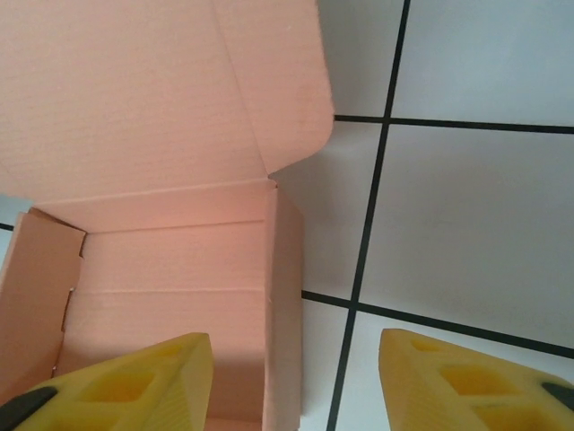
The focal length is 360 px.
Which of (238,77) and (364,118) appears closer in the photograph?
(238,77)

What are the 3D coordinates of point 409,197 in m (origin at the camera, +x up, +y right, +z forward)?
(0.011, 0.062, 0.178)

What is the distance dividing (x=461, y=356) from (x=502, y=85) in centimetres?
16.2

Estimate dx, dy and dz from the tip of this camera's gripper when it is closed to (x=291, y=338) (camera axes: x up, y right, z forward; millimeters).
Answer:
(-18, 0, 64)

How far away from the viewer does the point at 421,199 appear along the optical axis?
0.576 feet

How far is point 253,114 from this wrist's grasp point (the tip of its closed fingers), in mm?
84

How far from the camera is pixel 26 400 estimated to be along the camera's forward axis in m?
0.061

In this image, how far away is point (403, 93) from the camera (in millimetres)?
194

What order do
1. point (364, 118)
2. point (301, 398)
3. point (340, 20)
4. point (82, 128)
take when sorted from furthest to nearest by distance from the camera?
point (340, 20) → point (364, 118) → point (301, 398) → point (82, 128)

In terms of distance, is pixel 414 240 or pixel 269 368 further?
pixel 414 240

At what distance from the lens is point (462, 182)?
172mm

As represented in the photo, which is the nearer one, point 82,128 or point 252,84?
point 252,84

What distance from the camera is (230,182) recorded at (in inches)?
6.48

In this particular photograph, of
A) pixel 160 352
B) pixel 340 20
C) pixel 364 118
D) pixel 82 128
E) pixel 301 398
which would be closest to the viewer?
pixel 160 352

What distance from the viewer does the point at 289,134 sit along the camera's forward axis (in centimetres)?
13.7

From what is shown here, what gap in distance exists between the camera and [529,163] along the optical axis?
0.543 ft

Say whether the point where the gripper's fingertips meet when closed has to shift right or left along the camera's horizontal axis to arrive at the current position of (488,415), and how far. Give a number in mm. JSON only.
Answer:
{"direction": "right", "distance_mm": 30}

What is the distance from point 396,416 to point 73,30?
0.473 ft

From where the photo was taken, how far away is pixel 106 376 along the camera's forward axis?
0.225ft

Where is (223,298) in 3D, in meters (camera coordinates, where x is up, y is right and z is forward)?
(-0.043, -0.034, 0.191)

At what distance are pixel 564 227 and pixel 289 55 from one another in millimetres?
140

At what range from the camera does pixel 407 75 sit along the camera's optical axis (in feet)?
0.644

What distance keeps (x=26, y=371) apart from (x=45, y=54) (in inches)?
6.53

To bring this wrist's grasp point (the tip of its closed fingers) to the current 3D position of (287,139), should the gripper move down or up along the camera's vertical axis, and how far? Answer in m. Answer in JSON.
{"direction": "up", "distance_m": 0.066}

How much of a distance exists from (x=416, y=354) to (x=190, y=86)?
10.9cm

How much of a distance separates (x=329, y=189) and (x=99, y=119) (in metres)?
0.113

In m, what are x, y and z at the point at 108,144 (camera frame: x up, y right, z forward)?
(0.032, -0.077, 0.151)
